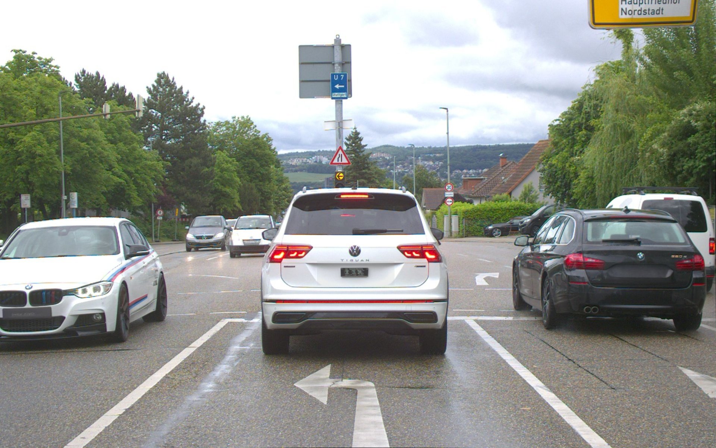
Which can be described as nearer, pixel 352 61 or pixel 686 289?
pixel 686 289

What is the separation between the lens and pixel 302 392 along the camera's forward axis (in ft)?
33.2

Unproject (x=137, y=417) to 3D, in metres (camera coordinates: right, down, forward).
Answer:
(-1.54, 1.38, 8.98)

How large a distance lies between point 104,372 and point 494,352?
3.88 meters

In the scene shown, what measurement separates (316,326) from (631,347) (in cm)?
387

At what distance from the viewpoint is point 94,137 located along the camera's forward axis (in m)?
78.4

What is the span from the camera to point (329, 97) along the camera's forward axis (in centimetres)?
4845

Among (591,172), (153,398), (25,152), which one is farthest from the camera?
(25,152)

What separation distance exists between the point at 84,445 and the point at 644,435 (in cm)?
360

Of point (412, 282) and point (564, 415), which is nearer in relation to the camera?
point (564, 415)

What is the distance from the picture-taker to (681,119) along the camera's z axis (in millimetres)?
35790

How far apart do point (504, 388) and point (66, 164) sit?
62.9m

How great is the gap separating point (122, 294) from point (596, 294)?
17.4 ft

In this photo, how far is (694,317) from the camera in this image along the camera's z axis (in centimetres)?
1414

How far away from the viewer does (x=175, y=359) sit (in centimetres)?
1242

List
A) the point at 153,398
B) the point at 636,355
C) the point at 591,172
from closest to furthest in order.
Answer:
the point at 153,398 → the point at 636,355 → the point at 591,172

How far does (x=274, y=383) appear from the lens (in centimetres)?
1073

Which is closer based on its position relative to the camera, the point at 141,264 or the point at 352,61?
the point at 141,264

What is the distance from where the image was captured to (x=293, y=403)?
9572mm

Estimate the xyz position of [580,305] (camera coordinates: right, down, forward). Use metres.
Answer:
(2.47, 0.95, 14.06)

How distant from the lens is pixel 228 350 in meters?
13.4

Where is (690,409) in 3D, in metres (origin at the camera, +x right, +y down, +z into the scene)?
(2.49, 1.40, 9.50)

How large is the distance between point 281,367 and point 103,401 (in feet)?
7.83
